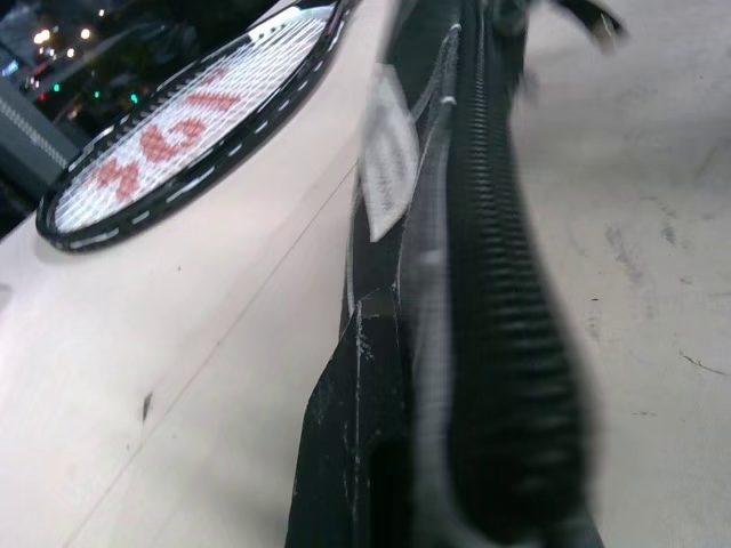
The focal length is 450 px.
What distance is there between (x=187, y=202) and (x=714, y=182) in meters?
0.32

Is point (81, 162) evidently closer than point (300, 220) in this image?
No

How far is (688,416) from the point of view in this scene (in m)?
0.12

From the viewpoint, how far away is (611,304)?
0.485ft

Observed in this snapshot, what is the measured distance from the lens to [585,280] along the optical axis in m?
0.16

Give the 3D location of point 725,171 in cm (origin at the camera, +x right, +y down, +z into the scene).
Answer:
(13.1, -3.8, 16.1)

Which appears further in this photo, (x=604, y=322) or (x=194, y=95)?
(x=194, y=95)

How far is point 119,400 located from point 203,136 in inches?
9.45

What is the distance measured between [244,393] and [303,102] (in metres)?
0.26

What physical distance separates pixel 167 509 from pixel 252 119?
266mm

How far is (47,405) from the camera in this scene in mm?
247

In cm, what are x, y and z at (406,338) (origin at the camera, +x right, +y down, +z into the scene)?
(0.7, 1.1, 8.1)

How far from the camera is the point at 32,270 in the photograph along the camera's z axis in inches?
15.01

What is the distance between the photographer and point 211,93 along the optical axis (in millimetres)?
450

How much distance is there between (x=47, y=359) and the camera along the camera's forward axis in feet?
0.92

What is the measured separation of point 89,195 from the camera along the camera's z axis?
396mm

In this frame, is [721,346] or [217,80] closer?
[721,346]
